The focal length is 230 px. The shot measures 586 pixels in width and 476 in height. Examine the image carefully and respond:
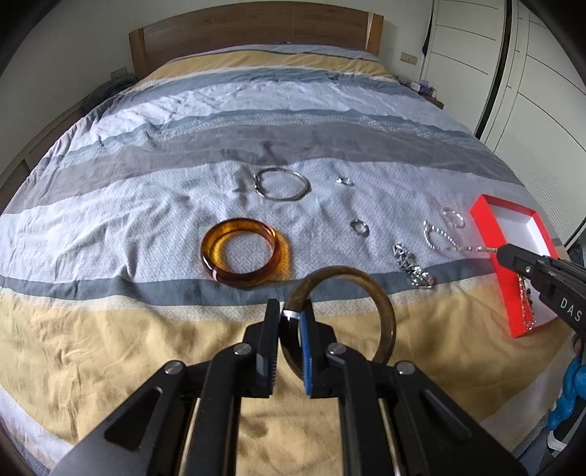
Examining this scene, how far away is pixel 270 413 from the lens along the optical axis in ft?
0.401

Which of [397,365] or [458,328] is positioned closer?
[397,365]

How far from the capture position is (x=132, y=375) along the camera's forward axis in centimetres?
12.7

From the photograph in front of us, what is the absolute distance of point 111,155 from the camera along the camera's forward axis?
13.48 inches

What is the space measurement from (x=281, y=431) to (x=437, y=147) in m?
0.538

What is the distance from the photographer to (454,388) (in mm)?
129

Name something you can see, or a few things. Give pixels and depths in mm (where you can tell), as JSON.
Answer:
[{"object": "striped quilted bedspread", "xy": [147, 205], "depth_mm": 239}, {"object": "thin silver wire bangle", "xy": [282, 184]}, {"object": "dark olive-brown stone bangle", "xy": [381, 311]}, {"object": "translucent amber resin bangle", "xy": [242, 254]}]

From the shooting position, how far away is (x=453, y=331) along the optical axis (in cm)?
16.2

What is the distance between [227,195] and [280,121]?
0.245 m

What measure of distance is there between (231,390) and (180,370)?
2.2cm

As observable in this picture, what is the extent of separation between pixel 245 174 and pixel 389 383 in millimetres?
276

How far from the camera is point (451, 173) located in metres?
0.313

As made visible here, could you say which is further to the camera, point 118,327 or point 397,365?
point 118,327

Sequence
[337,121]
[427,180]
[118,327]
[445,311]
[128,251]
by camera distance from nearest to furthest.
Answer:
[118,327], [445,311], [128,251], [427,180], [337,121]

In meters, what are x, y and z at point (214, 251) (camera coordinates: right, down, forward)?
(-0.072, 0.005, 0.205)

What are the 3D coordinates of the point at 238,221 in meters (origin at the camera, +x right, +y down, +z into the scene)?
(-0.051, -0.025, 0.222)

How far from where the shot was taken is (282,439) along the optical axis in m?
0.110

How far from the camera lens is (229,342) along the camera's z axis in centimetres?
15.5
